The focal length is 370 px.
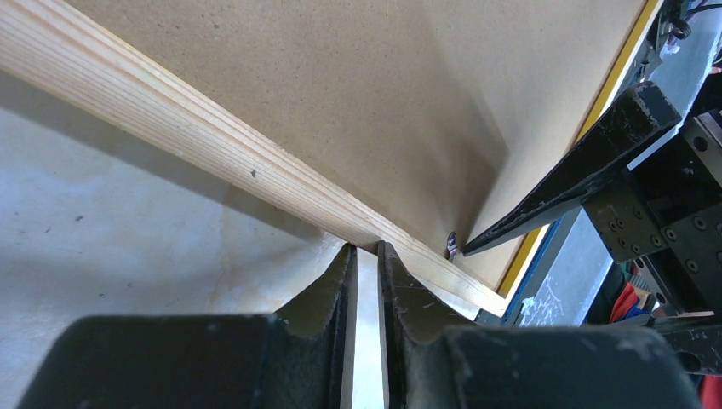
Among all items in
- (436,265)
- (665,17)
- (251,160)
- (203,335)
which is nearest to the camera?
(203,335)

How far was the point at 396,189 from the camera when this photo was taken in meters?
0.16

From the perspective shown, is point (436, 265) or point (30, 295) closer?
point (30, 295)

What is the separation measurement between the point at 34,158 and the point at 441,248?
0.585 feet

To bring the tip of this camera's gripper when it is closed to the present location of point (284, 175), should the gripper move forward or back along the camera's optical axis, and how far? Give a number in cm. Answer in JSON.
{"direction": "back", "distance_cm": 4.0}

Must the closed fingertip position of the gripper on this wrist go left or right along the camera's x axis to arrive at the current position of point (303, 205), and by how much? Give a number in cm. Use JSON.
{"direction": "left", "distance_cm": 2.1}

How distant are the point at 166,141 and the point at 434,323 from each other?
0.243 feet

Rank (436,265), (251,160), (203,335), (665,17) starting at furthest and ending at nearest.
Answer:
(665,17) → (436,265) → (251,160) → (203,335)

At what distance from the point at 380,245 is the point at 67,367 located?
0.381 feet

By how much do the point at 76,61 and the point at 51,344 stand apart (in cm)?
6.3

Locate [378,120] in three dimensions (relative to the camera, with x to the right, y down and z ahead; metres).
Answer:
(0.004, -0.033, 0.143)

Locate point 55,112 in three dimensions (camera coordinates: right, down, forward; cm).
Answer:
(-6.6, -1.9, 7.7)

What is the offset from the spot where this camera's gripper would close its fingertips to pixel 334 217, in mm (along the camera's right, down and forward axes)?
(-12, -15, -20)

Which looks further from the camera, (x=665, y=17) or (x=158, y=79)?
(x=665, y=17)

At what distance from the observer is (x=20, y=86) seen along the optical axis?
0.07 metres

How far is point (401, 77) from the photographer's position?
14.4cm

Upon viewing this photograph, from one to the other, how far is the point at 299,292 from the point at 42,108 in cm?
6.8

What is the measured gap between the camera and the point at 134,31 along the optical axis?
0.267ft

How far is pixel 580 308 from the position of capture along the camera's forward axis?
640 millimetres

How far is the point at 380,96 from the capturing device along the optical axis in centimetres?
13.9

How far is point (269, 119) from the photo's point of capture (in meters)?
0.11

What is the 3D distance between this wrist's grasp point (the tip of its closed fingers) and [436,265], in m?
0.06

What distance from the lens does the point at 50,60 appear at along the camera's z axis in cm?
6.9

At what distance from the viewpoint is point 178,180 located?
0.10 meters

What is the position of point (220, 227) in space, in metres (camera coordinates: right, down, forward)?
(-0.047, 0.007, 0.117)

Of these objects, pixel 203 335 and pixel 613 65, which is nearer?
pixel 203 335

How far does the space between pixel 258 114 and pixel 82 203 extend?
49 millimetres
